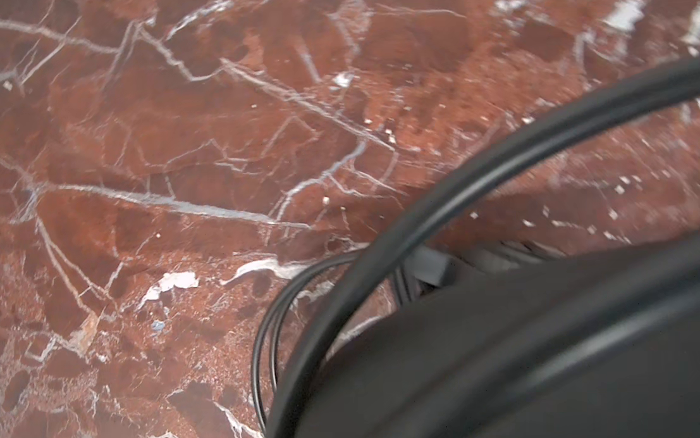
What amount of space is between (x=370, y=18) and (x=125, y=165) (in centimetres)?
20.9

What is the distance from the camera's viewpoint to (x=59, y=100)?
320 mm

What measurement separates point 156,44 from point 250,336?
0.726ft

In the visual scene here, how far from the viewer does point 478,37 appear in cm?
30.4

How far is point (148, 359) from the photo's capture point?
308 mm

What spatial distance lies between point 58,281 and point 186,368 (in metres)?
0.129

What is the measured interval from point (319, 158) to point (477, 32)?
0.128 meters

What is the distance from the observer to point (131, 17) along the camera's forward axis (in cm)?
31.8

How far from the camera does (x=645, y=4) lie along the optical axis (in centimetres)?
29.9

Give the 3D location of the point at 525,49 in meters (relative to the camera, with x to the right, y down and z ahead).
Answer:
(0.109, -0.101, 0.302)

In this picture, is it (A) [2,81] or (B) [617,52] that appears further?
(A) [2,81]

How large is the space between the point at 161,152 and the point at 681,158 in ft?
1.123

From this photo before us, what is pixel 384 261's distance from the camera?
7.7 cm

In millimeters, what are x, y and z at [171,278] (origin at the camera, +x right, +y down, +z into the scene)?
(-139, 43, 309)

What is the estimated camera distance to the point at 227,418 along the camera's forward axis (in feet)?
0.994

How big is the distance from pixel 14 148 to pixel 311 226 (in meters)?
0.261

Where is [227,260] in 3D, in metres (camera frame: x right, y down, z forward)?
(-0.093, 0.029, 0.308)

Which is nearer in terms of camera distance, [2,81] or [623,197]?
[623,197]

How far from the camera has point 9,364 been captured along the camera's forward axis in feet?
1.031

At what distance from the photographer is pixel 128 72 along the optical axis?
0.317 meters
